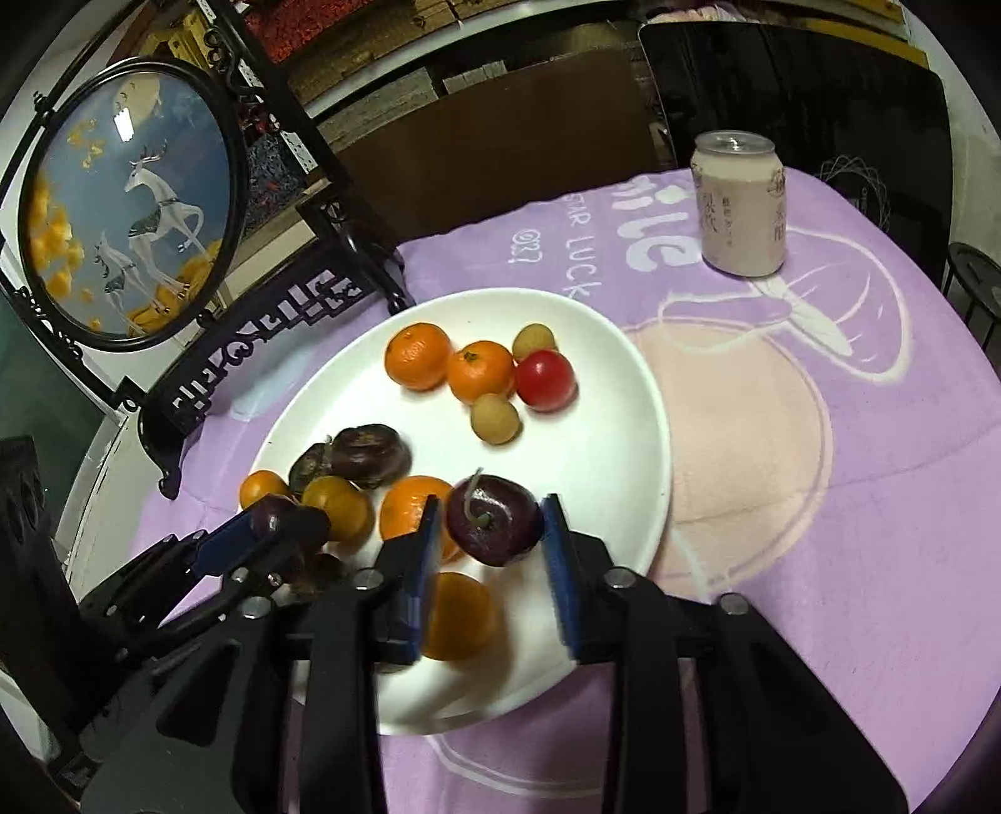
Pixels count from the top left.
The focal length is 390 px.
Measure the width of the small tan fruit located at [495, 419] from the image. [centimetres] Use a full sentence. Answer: The real-world width of the small tan fruit located at [495, 419] is close to 2.6 cm.
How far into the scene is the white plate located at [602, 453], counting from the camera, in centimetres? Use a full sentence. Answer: The white plate located at [602, 453] is at a depth of 16.8 cm.
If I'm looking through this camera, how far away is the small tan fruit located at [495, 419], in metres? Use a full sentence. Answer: The small tan fruit located at [495, 419] has a depth from the camera of 0.187 m.
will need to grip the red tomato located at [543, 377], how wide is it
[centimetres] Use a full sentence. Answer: To grasp the red tomato located at [543, 377], the gripper must open about 2.9 cm.
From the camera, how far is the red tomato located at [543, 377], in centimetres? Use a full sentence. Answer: From the lens, the red tomato located at [543, 377] is about 18.1 cm away.
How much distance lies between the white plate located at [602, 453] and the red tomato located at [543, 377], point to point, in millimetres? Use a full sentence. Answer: The white plate located at [602, 453] and the red tomato located at [543, 377] sit about 45 mm from each other.
